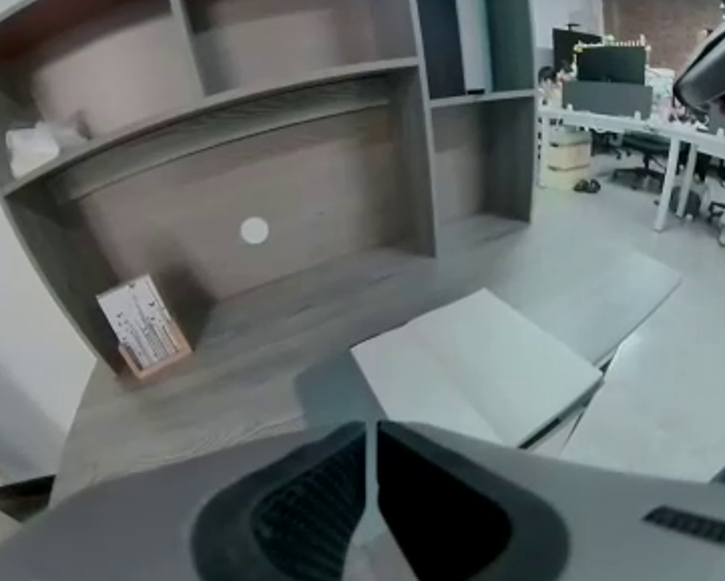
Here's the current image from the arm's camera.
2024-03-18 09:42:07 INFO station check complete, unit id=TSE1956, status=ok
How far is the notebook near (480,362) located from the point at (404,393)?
about 9.9 cm
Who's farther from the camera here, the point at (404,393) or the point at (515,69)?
the point at (515,69)
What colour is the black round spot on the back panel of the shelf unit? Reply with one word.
White
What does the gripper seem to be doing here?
It seems to be reaching toward a white, book-like item on the desk, perhaps to handle it.
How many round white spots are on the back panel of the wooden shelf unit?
There is one round white spot on the back panel.
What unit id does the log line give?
The unit id is TSE1956.
